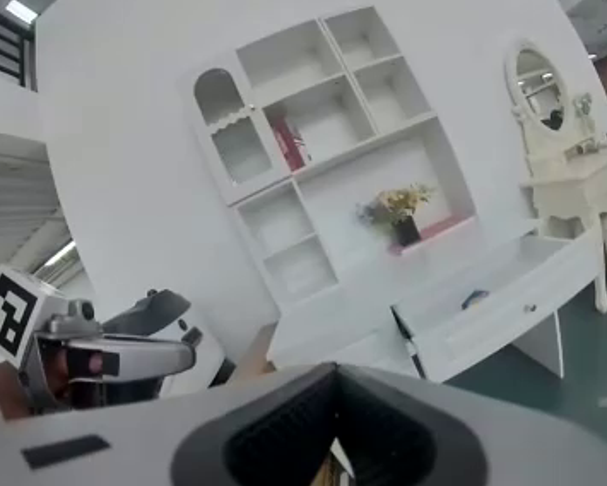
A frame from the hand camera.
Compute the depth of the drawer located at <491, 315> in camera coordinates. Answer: ~0.490 m
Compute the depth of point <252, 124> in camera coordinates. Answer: ~1.037 m
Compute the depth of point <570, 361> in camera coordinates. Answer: ~0.743 m
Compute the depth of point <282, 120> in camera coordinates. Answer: ~1.089 m
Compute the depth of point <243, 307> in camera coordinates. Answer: ~1.362 m
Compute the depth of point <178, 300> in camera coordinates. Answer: ~1.111 m
